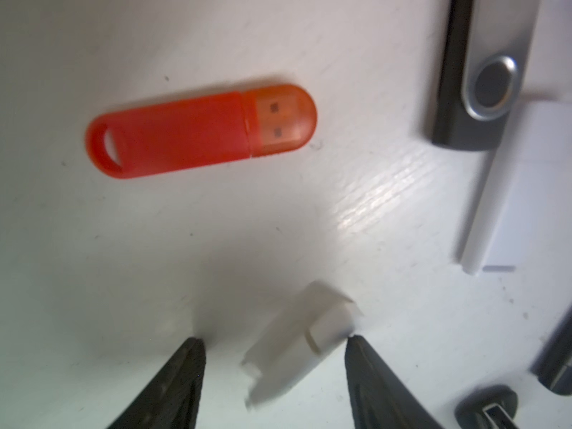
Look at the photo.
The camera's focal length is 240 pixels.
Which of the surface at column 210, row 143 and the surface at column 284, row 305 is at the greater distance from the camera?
the surface at column 284, row 305
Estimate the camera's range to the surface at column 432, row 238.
approximately 9.0 centimetres
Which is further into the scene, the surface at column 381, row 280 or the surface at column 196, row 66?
the surface at column 381, row 280
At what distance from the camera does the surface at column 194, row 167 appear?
approximately 6.8 centimetres
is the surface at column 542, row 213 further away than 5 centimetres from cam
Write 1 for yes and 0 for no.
1
